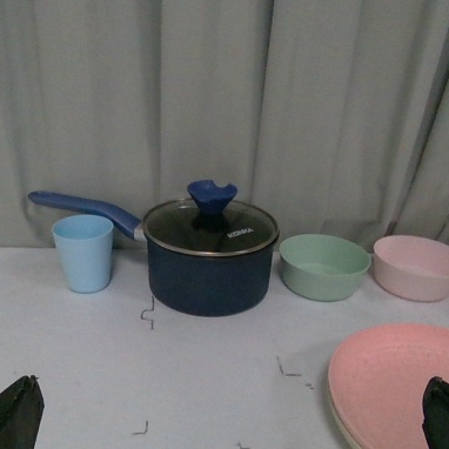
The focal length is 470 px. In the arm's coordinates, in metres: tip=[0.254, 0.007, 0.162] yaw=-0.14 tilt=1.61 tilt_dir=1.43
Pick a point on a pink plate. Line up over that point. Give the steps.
Pink plate: at (403, 387)
Going straight down, the gripper lands: below the picture
Gap right in the picture ≈ 0.217 m
Gap up in the picture ≈ 0.274 m
Picture right, in the arm's axes = (cos(yaw), sin(yaw)) = (cos(-0.14), sin(-0.14)) = (0.990, -0.140)
Picture up, in the arm's axes = (-sin(yaw), cos(yaw)) = (0.140, 0.990)
Move = gap right × picture right + gap up × picture up = 0.217 × (0.990, -0.140) + 0.274 × (0.140, 0.990) = (0.253, 0.241) m
Goal = tip + move = (0.254, 0.007) + (0.253, 0.241) = (0.507, 0.248) m
Length of the move = √(0.253² + 0.241²) = 0.349 m
Lined up already (within 0.02 m)? 0.349 ≥ 0.02, so no
